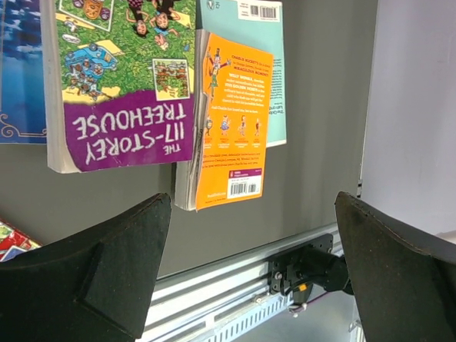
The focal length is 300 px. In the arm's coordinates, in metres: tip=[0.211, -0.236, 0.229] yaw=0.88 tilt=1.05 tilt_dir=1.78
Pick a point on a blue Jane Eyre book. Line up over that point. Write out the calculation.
Blue Jane Eyre book: at (23, 122)
Going straight down, the gripper lands at: (118, 168)
Offset right in the picture: about -0.061 m
Offset up in the picture: about 0.041 m
Picture right, in the arm's axes = (cos(yaw), sin(yaw)) = (cos(0.88), sin(0.88)) = (0.637, 0.771)
Picture up, in the arm's axes = (-sin(yaw), cos(yaw)) = (-0.771, 0.637)
Move = offset right * picture right + offset up * picture up = -0.061 * (0.637, 0.771) + 0.041 * (-0.771, 0.637) = (-0.070, -0.021) m
Goal = tip + move = (0.211, -0.236) + (-0.070, -0.021) = (0.141, -0.257) m
Distance to move = sqrt((-0.070)^2 + (-0.021)^2) = 0.073 m
Lined up to begin with (within 0.02 m)? 0.073 >= 0.02, so no
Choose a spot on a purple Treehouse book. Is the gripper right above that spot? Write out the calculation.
Purple Treehouse book: at (125, 27)
Going straight down, the gripper lands at: (118, 168)
Offset right in the picture: about 0.011 m
Offset up in the picture: about 0.119 m
Picture right, in the arm's axes = (cos(yaw), sin(yaw)) = (cos(0.88), sin(0.88)) = (0.637, 0.771)
Picture up, in the arm's axes = (-sin(yaw), cos(yaw)) = (-0.771, 0.637)
Move = offset right * picture right + offset up * picture up = 0.011 * (0.637, 0.771) + 0.119 * (-0.771, 0.637) = (-0.085, 0.084) m
Goal = tip + move = (0.211, -0.236) + (-0.085, 0.084) = (0.126, -0.152) m
Distance to move = sqrt((-0.085)^2 + 0.084^2) = 0.120 m
Lined up (within 0.02 m)? 0.120 >= 0.02, so no
